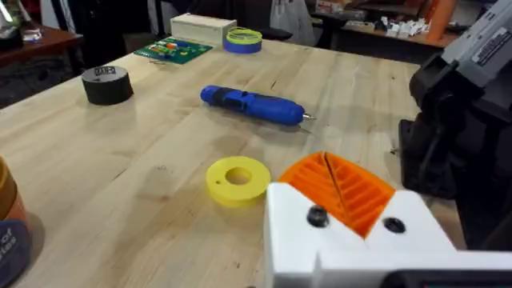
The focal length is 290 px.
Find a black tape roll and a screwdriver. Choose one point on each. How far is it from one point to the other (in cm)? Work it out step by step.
Black tape roll: at (107, 85), depth ≈ 55.5 cm
Screwdriver: at (270, 108), depth ≈ 52.5 cm
Gap in the image plane ≈ 31.3 cm
Depth gap = 55.5 - 52.5 = 3.0 cm
Straight-line distance = √(gap in the image plane² + depth gap²) = √(31.3² + 3.0²) = 31.4 cm
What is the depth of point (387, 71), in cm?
80.2
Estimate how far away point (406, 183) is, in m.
0.418
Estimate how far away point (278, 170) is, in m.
0.439
